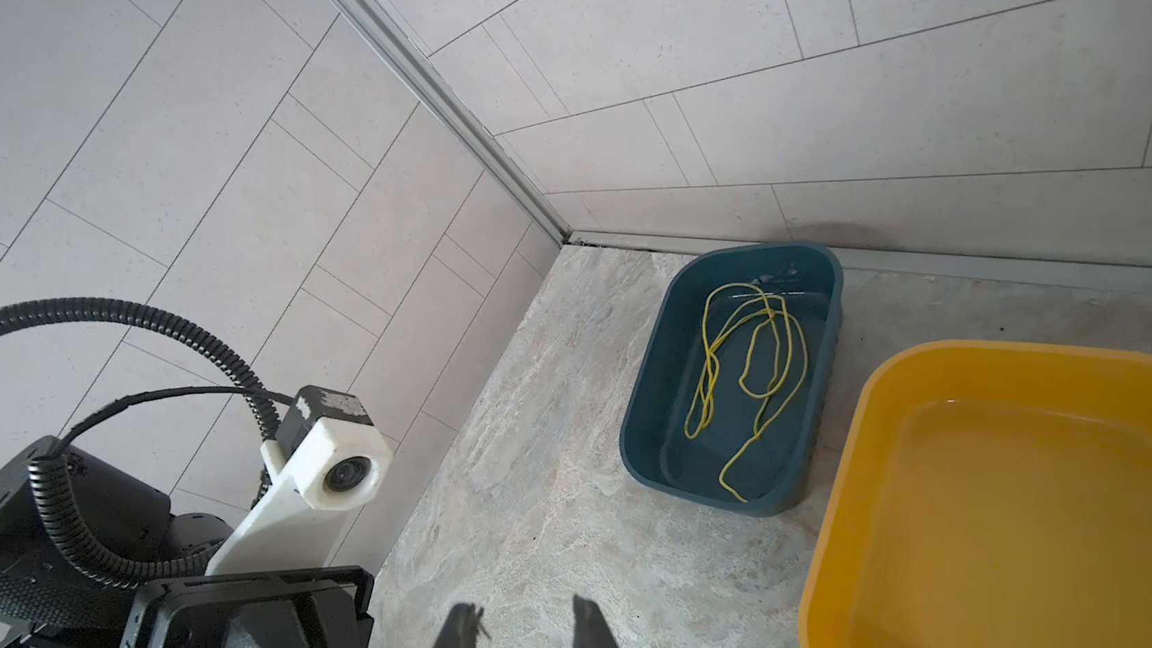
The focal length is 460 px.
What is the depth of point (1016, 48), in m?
0.279
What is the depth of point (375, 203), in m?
0.673
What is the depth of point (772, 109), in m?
0.403
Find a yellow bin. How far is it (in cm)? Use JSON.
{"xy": [1004, 609], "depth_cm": 29.2}
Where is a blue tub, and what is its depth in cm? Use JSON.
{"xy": [674, 463], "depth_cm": 47.9}
